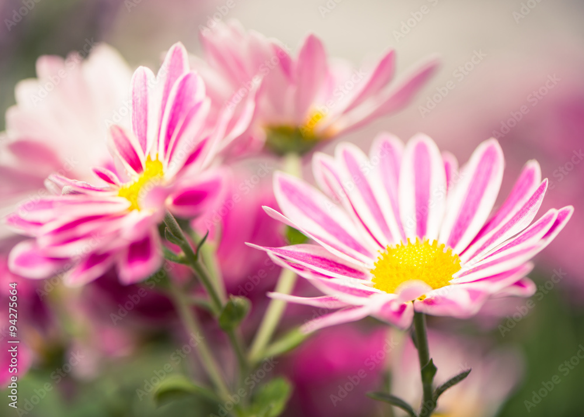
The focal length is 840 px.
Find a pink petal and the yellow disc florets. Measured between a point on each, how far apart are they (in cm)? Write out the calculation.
Pink petal: at (317, 259), depth ~ 13.1 cm
Yellow disc florets: at (415, 265), depth ~ 13.7 cm
Offset in the image plane ~ 1.6 cm
Depth offset = 13.7 - 13.1 = 0.6 cm
Total distance = sqrt(offset in the image plane**2 + depth offset**2) = sqrt(1.6**2 + 0.6**2) = 1.7 cm
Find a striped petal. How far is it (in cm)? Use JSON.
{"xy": [473, 196], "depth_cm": 14.1}
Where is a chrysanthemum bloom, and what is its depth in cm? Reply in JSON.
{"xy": [412, 232], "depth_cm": 14.7}
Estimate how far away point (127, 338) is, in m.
0.20
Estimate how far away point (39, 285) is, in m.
0.18
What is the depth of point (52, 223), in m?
0.12
